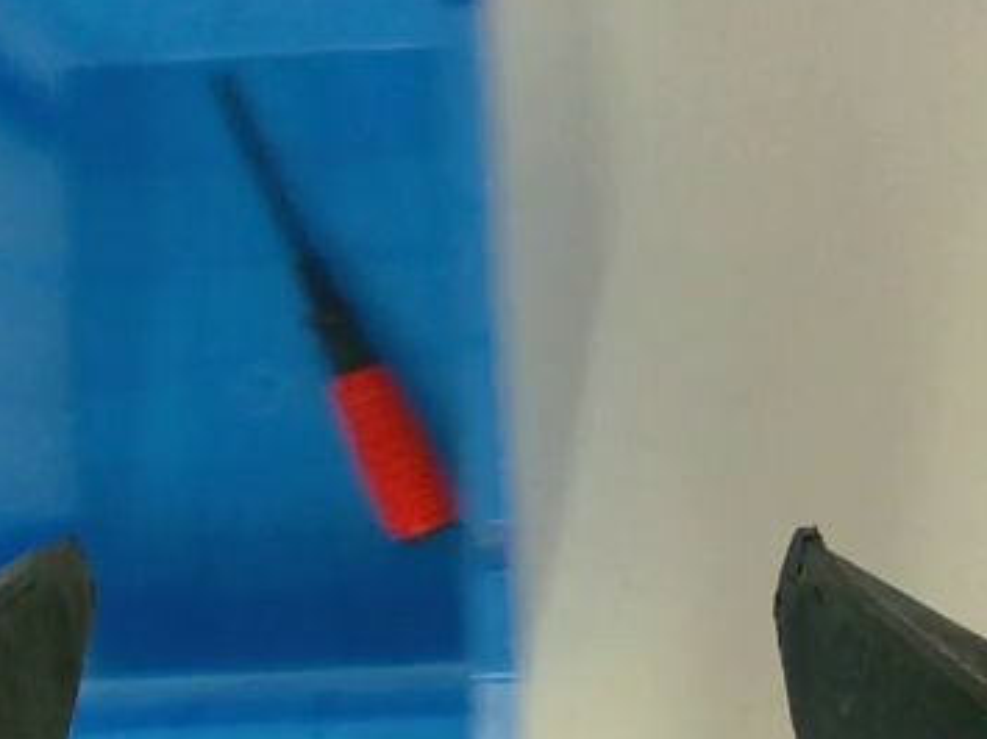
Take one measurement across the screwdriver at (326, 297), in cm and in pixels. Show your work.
True span ≈ 16.5 cm
Endpoints: (230, 74), (427, 533)
Span in pixels = √((427 - 230)² + (533 - 74)²) = 499 px
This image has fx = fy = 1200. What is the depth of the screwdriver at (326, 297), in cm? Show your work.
Distance from the camera = focal length × true span / span in pixels = 1200 × 16.5 / 499 = 39.7 cm
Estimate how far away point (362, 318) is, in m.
0.394
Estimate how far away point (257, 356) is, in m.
0.395
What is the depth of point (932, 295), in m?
0.393
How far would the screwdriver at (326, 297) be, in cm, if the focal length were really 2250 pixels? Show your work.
Distance from the camera = focal length × true span / span in pixels = 2250 × 16.5 / 499 = 74.4 cm
